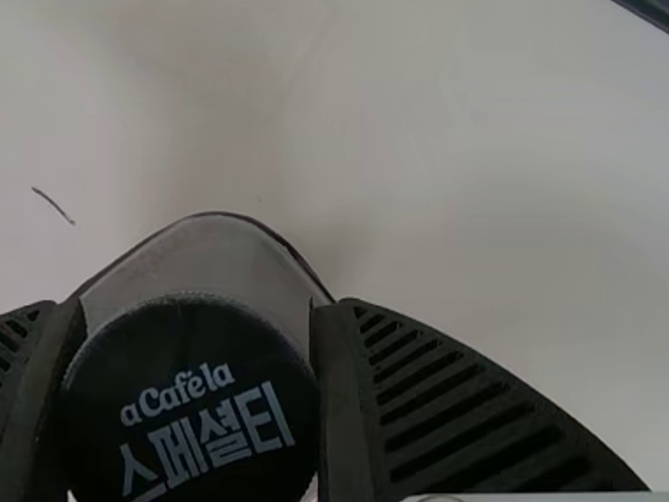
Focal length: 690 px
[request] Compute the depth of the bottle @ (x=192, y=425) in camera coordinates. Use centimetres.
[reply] 9.3 centimetres
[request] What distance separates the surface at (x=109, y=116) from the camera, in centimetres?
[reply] 25.7 centimetres
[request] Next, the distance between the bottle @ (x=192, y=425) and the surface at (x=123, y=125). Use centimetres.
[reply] 19.0 centimetres
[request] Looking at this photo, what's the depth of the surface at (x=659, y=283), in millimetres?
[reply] 282 millimetres
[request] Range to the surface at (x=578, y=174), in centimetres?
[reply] 28.0 centimetres
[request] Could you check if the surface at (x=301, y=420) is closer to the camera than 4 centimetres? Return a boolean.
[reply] False
